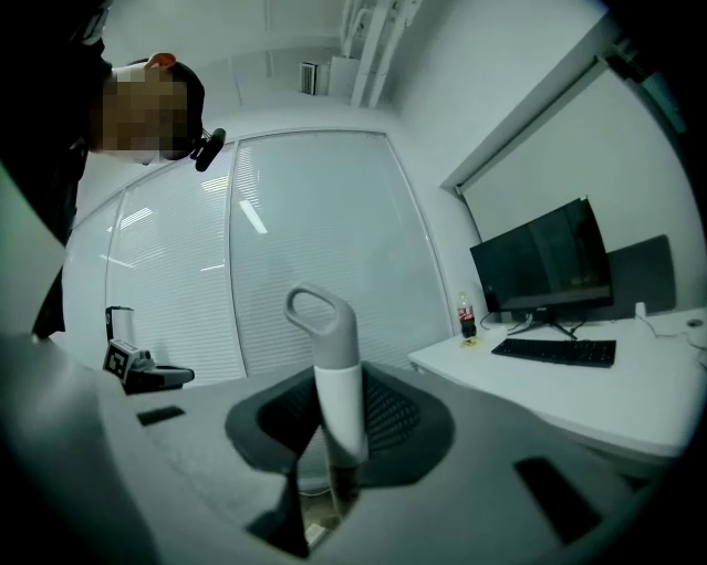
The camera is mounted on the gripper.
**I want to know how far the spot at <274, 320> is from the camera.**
73.4cm.

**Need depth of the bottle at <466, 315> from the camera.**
75.7cm.

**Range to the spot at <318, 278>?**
81.0cm.

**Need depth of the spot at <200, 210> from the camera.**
72.0cm.

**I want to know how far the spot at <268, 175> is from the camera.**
84.4cm.

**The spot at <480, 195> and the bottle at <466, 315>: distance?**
81.7cm.

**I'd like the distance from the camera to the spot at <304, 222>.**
84.1cm.

